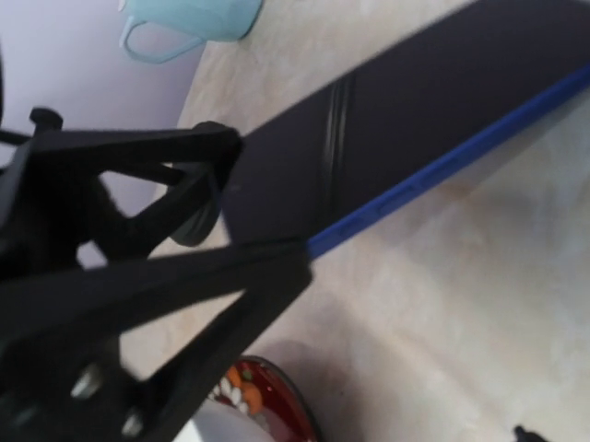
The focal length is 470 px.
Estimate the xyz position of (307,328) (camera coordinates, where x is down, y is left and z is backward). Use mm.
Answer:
(56, -9, -244)

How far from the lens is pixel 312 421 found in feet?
0.64

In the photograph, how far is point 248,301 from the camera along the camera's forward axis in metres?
0.12

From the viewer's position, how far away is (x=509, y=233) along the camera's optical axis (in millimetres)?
157

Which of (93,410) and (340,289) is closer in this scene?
(93,410)

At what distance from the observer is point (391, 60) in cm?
16.2

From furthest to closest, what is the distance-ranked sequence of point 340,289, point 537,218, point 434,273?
point 340,289 > point 434,273 > point 537,218

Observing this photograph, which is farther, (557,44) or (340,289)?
(340,289)

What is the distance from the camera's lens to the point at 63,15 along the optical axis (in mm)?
468

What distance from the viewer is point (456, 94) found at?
133mm

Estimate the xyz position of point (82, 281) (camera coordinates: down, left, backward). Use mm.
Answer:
(14, 47, -102)

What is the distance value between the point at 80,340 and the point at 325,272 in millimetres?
160

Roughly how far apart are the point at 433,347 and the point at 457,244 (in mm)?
41

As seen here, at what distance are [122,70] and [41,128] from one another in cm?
20.6

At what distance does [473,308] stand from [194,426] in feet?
0.39

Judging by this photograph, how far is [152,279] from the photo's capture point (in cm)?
10.3

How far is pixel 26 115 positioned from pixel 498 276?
52.1 cm

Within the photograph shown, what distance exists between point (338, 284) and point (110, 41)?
426mm

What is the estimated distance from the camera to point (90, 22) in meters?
0.48

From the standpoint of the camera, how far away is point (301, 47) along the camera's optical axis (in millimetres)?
316

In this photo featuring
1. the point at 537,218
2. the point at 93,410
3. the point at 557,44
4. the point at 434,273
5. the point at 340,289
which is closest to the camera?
the point at 93,410

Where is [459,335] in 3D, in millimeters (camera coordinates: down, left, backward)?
(42, -62, -165)

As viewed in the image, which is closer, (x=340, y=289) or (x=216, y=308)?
(x=340, y=289)
